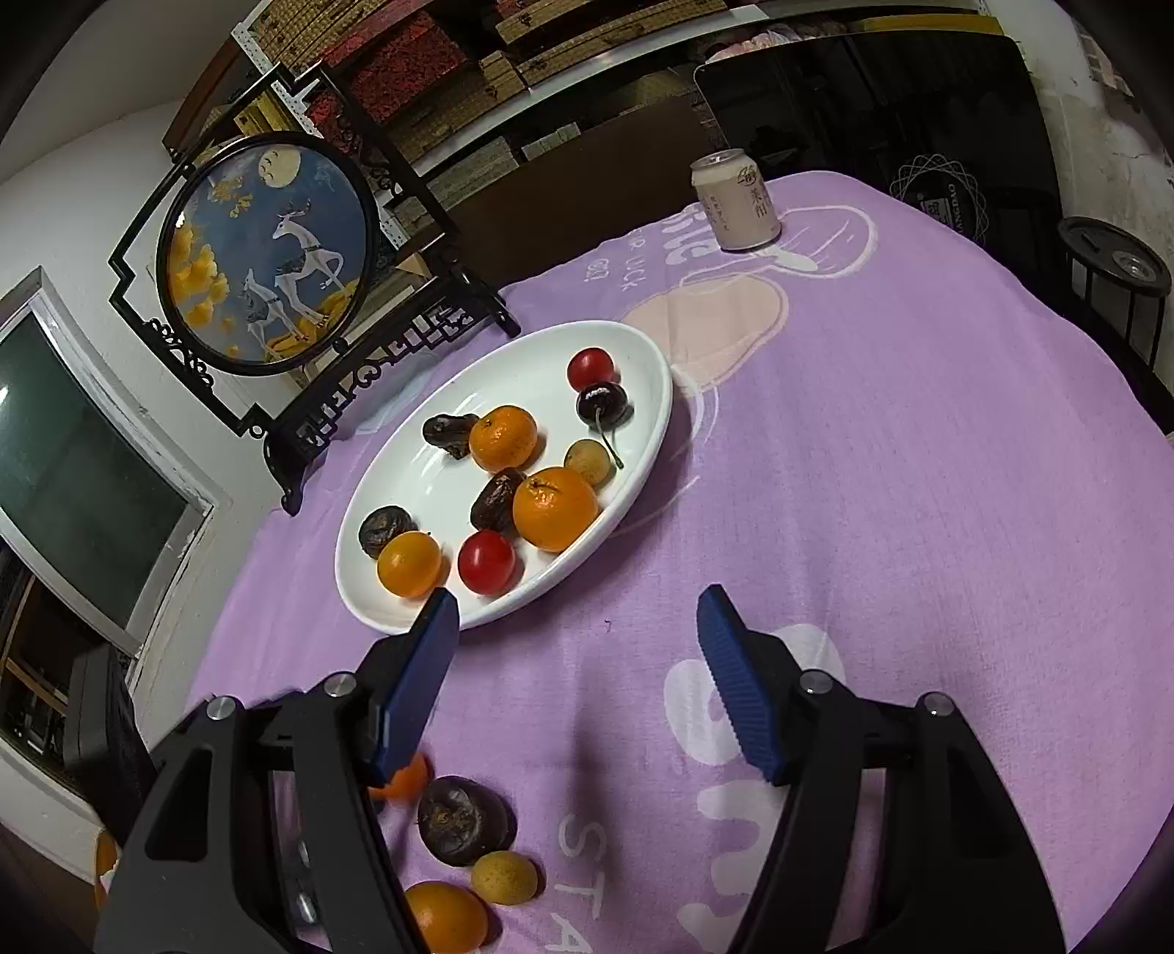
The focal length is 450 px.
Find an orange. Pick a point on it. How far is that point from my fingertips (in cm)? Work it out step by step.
Where the fingertips would meet: pixel (585, 603), depth ≈ 12.9 cm
Orange: pixel (556, 505), depth ≈ 20.2 cm
Forward = object depth - fingertip depth = 20.2 - 12.9 = 7.3 cm
Right of the fingertips ≈ -1.2 cm
Down from the fingertips ≈ -2.5 cm
Straight-line distance = sqrt(forward^2 + right^2 + down^2) = sqrt(7.3^2 + (-1.2)^2 + (-2.5)^2) = 7.8 cm
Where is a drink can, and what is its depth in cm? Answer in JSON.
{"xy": [727, 180], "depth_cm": 30.9}
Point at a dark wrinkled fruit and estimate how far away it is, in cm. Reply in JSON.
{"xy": [467, 823], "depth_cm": 13.3}
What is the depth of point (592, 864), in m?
0.12
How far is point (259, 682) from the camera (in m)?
0.30
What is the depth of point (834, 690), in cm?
7.0
